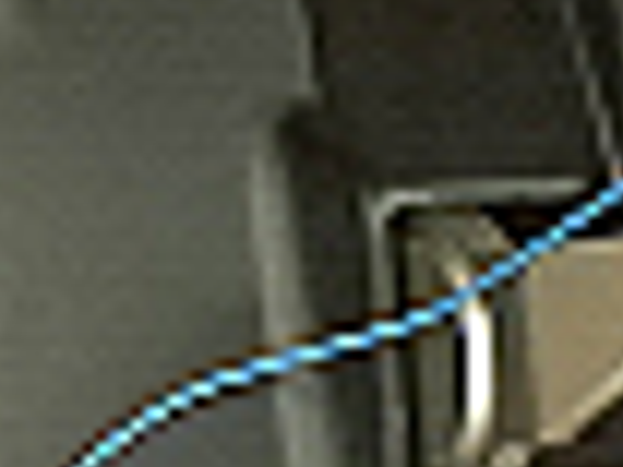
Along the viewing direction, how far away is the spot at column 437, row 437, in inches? around 17.1 inches
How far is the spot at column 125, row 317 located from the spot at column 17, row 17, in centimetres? around 13.5 centimetres
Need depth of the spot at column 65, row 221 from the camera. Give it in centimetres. around 44.6 centimetres
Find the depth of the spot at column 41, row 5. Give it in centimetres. around 46.4 centimetres
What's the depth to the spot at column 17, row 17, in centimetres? around 46.0 centimetres
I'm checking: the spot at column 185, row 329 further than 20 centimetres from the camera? yes
